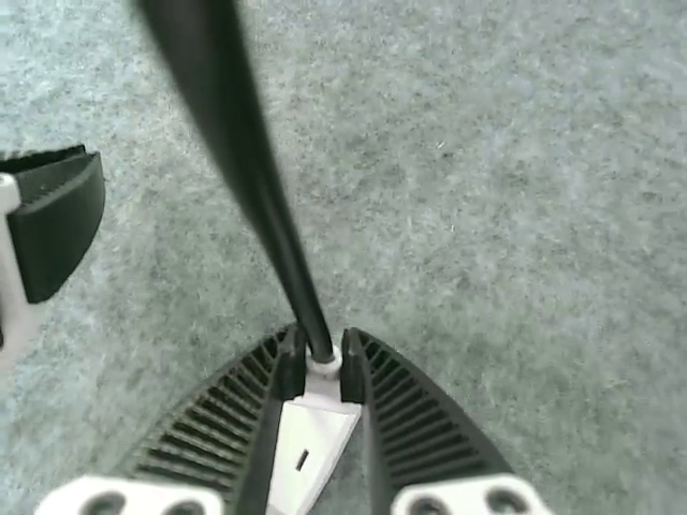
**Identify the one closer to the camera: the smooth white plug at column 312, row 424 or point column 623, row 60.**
the smooth white plug at column 312, row 424

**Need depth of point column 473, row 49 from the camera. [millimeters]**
about 216 millimeters

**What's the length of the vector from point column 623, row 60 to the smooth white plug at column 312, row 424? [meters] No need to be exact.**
about 0.19 meters

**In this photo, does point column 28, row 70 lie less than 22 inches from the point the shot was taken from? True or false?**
true

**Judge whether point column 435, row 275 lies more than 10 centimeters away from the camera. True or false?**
true

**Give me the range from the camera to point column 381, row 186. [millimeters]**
about 205 millimeters

